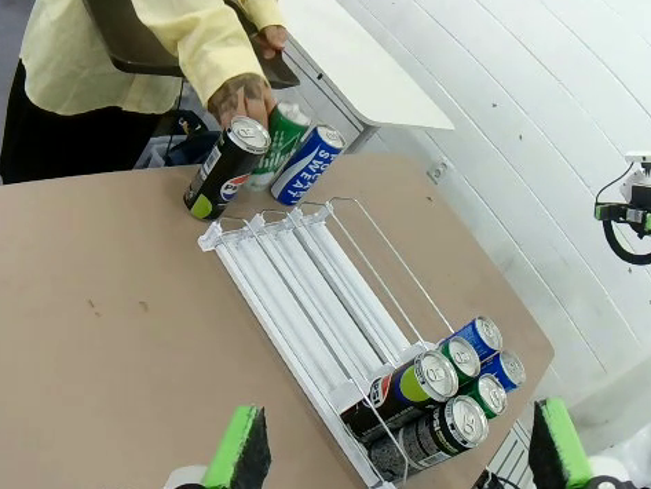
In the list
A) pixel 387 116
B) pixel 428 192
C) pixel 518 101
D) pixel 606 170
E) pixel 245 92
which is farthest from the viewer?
pixel 518 101

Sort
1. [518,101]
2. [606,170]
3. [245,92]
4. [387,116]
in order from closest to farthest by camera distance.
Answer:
[245,92], [387,116], [606,170], [518,101]

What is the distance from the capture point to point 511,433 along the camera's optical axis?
39.47 inches

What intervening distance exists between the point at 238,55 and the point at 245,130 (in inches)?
4.84

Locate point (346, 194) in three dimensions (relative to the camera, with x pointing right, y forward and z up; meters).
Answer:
(0.036, 0.879, 0.088)

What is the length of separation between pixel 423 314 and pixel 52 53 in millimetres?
747

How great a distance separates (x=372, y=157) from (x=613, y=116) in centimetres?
115.8

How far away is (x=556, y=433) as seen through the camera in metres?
0.10

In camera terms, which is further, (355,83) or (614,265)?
(614,265)

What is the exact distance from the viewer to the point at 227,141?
1.813 ft

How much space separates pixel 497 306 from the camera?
0.97 metres

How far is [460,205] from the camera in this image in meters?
2.07

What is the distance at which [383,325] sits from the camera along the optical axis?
0.71 m

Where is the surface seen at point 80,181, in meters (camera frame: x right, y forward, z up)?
(-0.293, 0.545, 0.077)

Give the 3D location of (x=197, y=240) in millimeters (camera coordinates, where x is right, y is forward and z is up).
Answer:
(-159, 605, 5)

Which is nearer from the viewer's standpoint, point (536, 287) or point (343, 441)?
point (343, 441)

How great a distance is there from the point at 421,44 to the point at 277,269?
1717 mm

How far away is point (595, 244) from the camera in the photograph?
1722mm

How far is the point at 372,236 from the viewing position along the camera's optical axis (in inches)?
33.24

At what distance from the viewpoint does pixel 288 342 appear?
22.97 inches

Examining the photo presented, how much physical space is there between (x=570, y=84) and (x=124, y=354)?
181.5 cm

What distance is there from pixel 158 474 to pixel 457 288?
2.174 feet

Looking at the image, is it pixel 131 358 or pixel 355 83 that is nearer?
pixel 131 358
